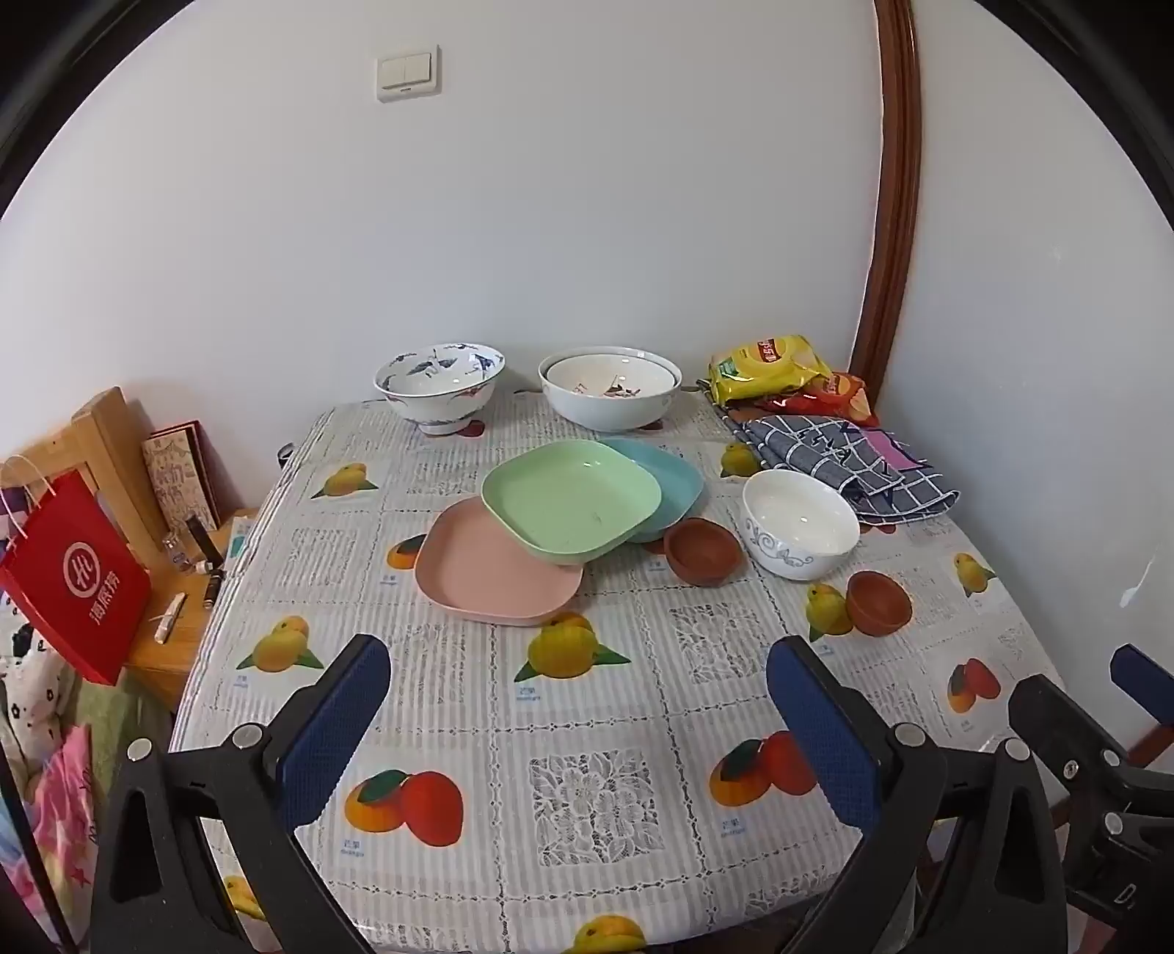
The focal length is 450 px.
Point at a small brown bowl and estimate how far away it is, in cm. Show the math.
Location: (703, 551)
Opposite edges: (675, 525), (726, 577)
Span in pixels = √((726 - 675)² + (577 - 525)²) = 73 px
Real span ≈ 6.7 cm
Distance from the camera = focal length · real span / span in pixels = 450 · 6.7 / 73 = 41.3 cm
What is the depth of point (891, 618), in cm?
33.7
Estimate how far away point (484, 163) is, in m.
0.482
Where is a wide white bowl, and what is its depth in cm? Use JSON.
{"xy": [797, 528], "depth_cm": 42.3}
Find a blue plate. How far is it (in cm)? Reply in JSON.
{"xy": [679, 478], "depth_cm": 48.7}
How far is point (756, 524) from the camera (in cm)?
36.5
